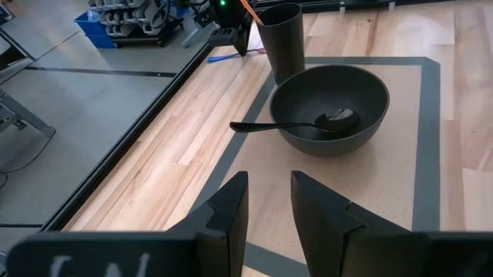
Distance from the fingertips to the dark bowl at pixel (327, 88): 0.315 meters.
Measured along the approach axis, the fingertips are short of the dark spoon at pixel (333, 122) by 0.246 meters.
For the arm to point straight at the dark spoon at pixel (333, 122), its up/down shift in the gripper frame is 0.041 meters down.
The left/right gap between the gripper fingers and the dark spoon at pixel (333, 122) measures 0.109 meters right.
